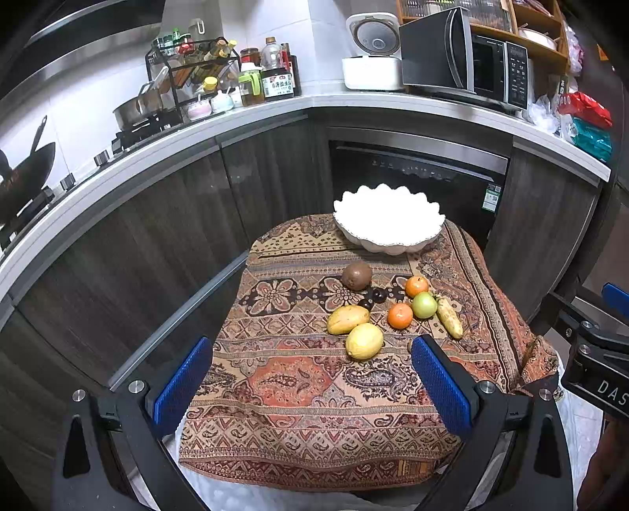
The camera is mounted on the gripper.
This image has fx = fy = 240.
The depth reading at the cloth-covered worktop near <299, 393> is 33.9 cm.
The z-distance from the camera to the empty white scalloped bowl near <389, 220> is 63.1 cm.
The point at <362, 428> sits 28.5 cm from the camera.
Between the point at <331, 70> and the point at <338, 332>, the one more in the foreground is the point at <338, 332>.
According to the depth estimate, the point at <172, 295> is 53.0 cm from the camera.
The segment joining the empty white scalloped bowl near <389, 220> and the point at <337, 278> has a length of 24.9 cm.
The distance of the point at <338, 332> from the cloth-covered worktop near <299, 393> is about 12.5 cm.
